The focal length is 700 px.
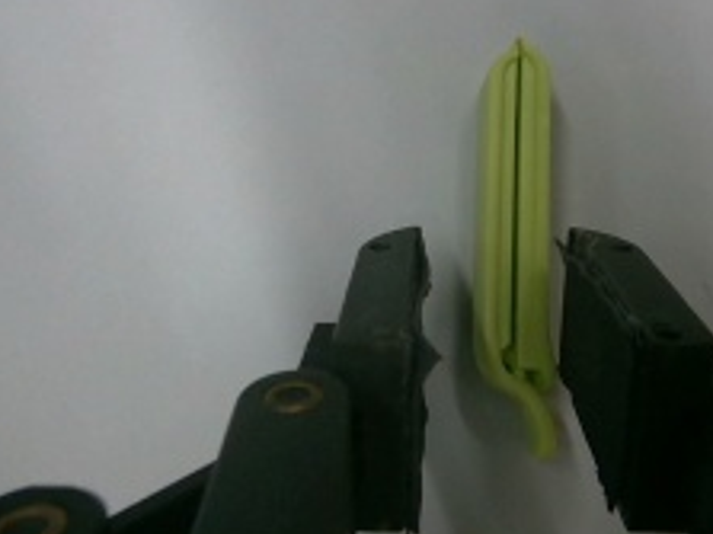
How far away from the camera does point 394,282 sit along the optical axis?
8.4cm

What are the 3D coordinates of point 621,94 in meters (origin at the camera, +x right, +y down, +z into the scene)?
(0.049, -0.032, 0.122)

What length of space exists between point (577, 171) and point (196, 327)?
0.071 meters

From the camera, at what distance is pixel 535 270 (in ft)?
0.348

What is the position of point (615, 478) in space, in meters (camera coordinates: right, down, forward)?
(0.029, 0.023, 0.074)

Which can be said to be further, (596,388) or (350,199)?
(350,199)

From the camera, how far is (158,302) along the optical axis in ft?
0.394

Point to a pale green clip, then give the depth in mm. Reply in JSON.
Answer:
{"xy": [519, 225], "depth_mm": 107}

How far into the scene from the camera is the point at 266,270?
0.394 ft

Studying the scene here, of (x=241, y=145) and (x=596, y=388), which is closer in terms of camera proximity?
(x=596, y=388)

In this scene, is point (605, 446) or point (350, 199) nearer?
point (605, 446)

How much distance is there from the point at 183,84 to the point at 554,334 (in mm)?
76

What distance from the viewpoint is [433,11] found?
12.4 cm

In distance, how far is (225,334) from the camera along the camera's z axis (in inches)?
4.69

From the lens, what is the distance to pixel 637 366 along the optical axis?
0.069 meters

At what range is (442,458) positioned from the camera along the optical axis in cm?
11.6

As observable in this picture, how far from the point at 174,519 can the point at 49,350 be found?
0.062 metres

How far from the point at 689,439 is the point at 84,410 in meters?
0.092
